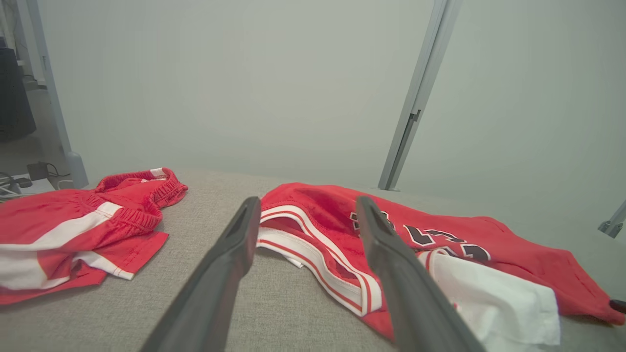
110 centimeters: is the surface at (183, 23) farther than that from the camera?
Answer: no
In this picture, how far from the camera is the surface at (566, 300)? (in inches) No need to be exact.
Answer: The surface at (566, 300) sits 10 inches from the camera.
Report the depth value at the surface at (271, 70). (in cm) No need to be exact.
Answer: Along the camera's viewing axis, the surface at (271, 70) is 62 centimeters out.
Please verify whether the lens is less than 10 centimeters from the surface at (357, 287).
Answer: no
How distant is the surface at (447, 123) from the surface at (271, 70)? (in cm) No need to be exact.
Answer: A string stretched from the surface at (271, 70) to the surface at (447, 123) would measure 54 centimeters.
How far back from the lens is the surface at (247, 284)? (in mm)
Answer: From the lens, the surface at (247, 284) is about 228 millimeters away.
